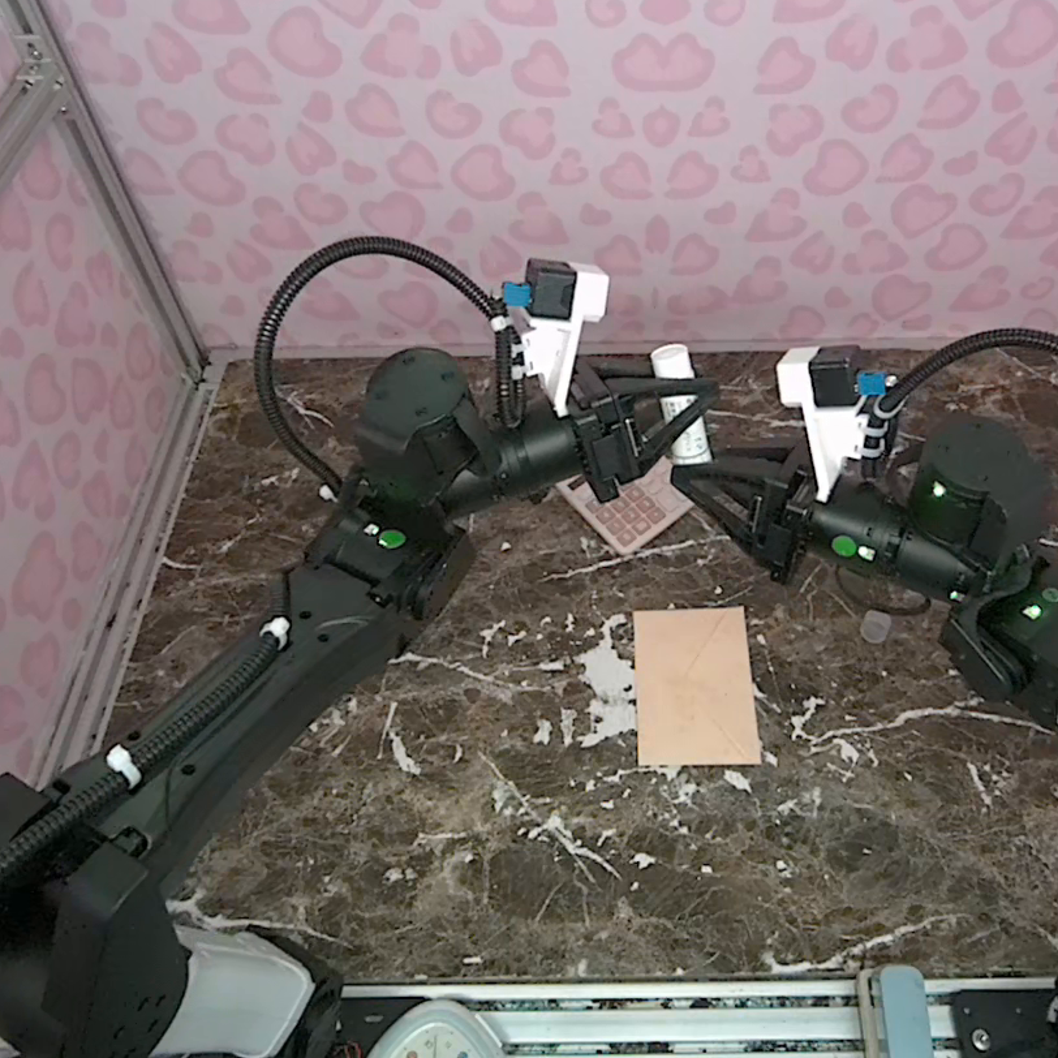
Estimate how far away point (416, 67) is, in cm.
98.5
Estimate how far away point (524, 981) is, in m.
0.79
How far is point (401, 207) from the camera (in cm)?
110.9
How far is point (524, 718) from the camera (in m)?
0.92
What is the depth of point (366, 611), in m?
0.54
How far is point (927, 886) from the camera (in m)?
0.82
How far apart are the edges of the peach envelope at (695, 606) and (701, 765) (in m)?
0.16
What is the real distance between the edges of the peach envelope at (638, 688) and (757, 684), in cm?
11.6
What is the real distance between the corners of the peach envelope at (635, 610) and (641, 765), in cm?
15.7
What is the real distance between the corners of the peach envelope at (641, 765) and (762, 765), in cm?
11.1
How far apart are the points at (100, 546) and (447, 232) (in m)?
0.52
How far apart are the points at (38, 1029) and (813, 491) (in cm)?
47.2
